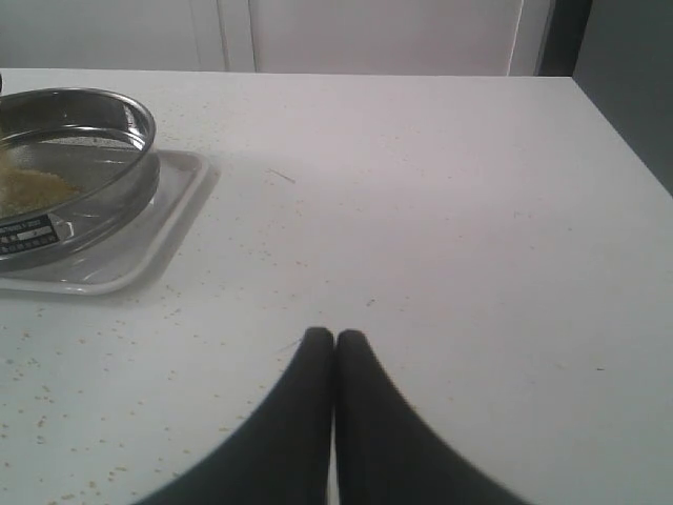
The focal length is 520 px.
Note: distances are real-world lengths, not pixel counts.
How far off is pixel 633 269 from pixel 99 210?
38.7 centimetres

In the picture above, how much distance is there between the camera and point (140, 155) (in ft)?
1.337

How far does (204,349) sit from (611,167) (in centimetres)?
39.8

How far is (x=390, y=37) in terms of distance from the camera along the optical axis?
80.3 centimetres

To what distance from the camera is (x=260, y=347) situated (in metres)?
0.317

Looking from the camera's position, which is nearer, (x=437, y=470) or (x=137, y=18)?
(x=437, y=470)

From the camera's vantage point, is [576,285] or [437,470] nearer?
[437,470]

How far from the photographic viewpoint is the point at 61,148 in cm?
50.4

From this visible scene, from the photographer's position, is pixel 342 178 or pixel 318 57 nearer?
pixel 342 178

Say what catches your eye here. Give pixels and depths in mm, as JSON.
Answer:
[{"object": "sieve", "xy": [106, 117], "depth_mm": 499}]

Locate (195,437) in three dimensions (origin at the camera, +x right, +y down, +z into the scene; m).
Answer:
(-0.072, 0.107, 0.270)

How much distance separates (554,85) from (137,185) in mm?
507

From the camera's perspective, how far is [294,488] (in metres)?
0.060

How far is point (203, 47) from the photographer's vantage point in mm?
839

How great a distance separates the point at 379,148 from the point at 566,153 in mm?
181

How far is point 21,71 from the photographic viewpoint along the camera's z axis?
27.64 inches

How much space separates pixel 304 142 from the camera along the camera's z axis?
533mm

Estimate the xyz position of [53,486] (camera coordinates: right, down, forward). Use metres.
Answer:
(-0.135, 0.123, 0.251)
